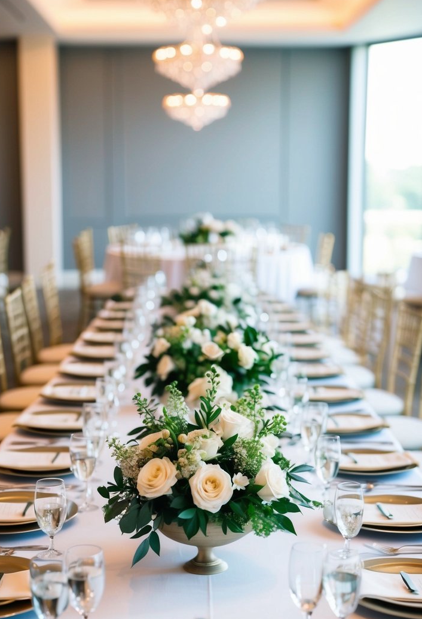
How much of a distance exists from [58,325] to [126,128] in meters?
6.79

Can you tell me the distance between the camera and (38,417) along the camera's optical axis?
2768mm

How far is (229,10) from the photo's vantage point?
6.43 metres

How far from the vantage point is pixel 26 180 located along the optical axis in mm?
11217

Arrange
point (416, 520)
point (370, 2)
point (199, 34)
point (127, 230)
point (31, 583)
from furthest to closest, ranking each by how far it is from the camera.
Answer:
point (127, 230) > point (370, 2) > point (199, 34) > point (416, 520) > point (31, 583)

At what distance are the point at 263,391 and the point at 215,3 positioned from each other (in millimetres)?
4484

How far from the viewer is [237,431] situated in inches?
63.7

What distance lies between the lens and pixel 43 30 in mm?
10489

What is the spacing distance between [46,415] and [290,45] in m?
9.76

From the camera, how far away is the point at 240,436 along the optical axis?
1.60 meters

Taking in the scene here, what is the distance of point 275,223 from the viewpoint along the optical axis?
39.3 ft

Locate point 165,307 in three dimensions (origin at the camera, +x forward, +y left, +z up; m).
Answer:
(5.02, 0.29, 0.01)

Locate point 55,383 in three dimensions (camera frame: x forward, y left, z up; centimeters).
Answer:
(328, 66, -32)

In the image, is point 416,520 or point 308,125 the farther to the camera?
point 308,125

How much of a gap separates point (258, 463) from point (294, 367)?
1.30 metres

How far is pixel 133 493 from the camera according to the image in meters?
1.59

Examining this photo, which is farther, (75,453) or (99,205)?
(99,205)

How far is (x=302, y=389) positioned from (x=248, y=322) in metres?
0.97

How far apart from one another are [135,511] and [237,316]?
6.50 feet

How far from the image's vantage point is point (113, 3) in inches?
422

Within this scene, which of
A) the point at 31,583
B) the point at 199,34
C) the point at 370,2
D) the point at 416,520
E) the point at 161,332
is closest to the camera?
the point at 31,583

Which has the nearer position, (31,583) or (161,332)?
(31,583)

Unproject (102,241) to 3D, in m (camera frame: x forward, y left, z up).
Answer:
(11.84, 1.67, 1.05)
